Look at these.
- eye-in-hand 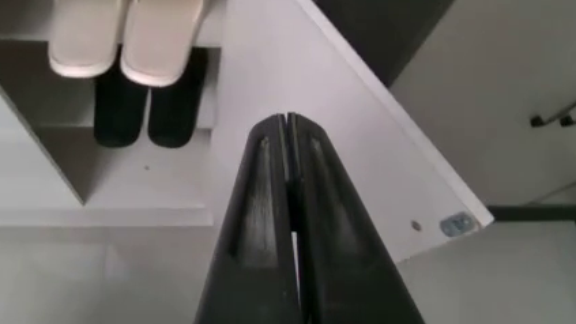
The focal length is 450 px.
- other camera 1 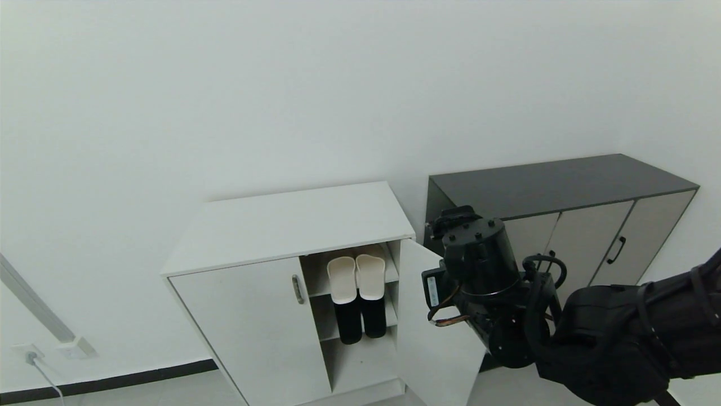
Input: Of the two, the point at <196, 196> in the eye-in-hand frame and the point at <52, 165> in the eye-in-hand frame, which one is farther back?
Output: The point at <196, 196> in the eye-in-hand frame.
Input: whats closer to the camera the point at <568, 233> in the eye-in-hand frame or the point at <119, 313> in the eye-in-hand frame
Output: The point at <119, 313> in the eye-in-hand frame.
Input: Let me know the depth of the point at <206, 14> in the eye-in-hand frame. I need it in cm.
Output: Roughly 54.2 cm.
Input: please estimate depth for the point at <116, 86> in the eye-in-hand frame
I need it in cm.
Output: Roughly 70.2 cm.
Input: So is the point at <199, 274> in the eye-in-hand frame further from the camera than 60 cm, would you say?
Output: Yes.
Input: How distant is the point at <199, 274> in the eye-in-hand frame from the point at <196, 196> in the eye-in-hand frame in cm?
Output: Roughly 22.2 cm.
